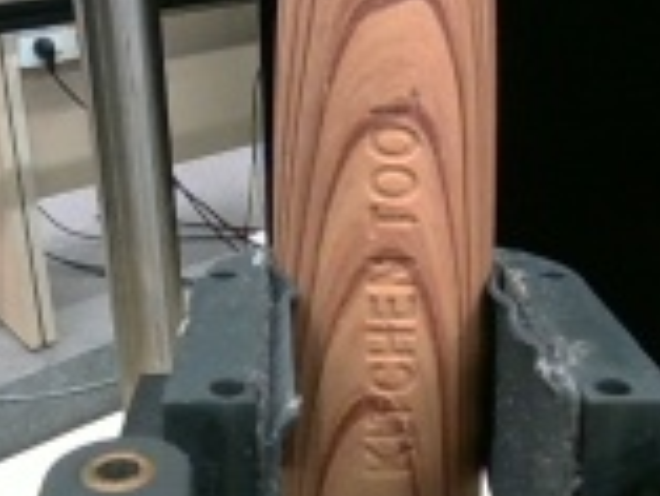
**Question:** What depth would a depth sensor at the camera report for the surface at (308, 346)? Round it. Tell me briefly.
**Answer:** The camera is 10 centimetres from the surface at (308, 346).

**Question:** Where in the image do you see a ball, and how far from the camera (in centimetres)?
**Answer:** I can't spot any ball.

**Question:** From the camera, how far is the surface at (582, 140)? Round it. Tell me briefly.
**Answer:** That's 142 centimetres.

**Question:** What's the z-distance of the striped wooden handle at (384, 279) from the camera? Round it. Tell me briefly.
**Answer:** 10 centimetres, roughly.

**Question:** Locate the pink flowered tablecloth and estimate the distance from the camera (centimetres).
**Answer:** I can't find the pink flowered tablecloth in this picture.

